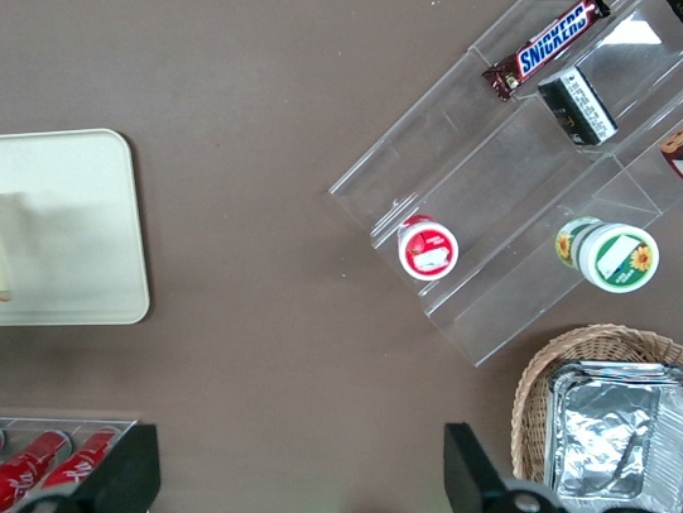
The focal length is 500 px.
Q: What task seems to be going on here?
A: It looks like a robot or hand-held gripper is sorting or picking up food and drink items on a table.
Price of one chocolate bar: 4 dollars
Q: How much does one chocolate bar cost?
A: One chocolate bar costs 4 dollars.
Q: More than 100 centimeters between the camera and the tray located at (x=76, y=221)? True or false?
A: False
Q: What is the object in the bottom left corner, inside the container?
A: Those are red drink cans lying on their sides.
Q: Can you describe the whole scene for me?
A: A brown-grey surface is seen from above, with a clear divided organizer holding snacks and small tubs in the upper right. A pale tray sits at the left, and a woven basket holding a shiny foil item is at the lower right. Red cans lie in a container in the bottom left corner, and dark gripper parts show along the bottom edge.
